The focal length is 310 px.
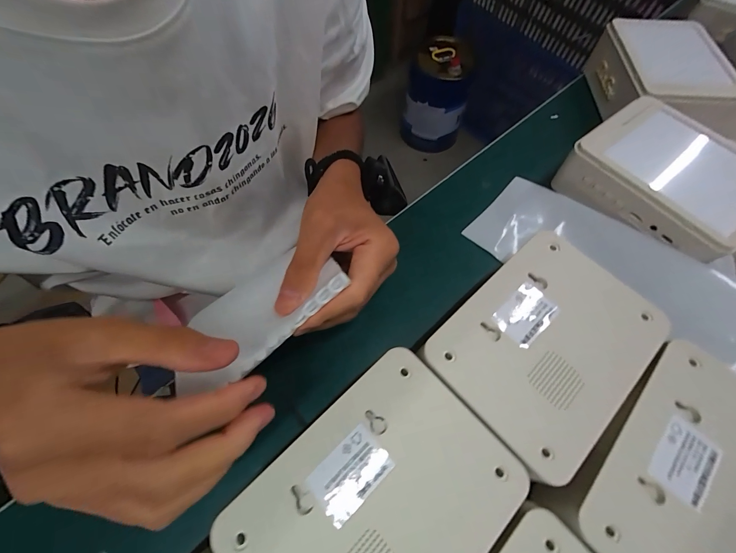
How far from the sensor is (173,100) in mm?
197

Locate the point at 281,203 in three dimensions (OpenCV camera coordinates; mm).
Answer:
(-105, -88, 380)

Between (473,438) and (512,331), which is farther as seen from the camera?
(512,331)

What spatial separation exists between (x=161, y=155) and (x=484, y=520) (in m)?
0.301

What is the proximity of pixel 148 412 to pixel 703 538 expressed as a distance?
0.890 feet

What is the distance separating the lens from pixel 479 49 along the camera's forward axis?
1075 millimetres

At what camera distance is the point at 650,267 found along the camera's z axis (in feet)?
0.901

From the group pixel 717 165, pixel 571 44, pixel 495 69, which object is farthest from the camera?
pixel 495 69

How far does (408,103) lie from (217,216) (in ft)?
3.487

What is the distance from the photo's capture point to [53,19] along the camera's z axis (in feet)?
0.456

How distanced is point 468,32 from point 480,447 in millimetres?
1295

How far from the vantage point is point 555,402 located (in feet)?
0.605

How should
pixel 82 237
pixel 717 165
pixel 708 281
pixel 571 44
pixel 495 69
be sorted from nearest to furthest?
pixel 82 237
pixel 708 281
pixel 717 165
pixel 571 44
pixel 495 69

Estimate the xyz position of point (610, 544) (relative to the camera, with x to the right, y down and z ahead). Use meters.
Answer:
(0.121, 0.134, 0.157)

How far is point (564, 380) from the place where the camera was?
0.190 metres

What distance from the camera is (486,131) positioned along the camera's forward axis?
118.4 centimetres

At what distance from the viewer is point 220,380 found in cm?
18.3

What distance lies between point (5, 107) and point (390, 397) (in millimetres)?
258

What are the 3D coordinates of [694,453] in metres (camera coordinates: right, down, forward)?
(0.180, 0.098, 0.174)

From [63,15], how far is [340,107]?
255 millimetres

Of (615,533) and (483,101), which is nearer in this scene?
(615,533)

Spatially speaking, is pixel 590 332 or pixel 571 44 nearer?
pixel 590 332

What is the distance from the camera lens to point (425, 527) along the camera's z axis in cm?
15.9
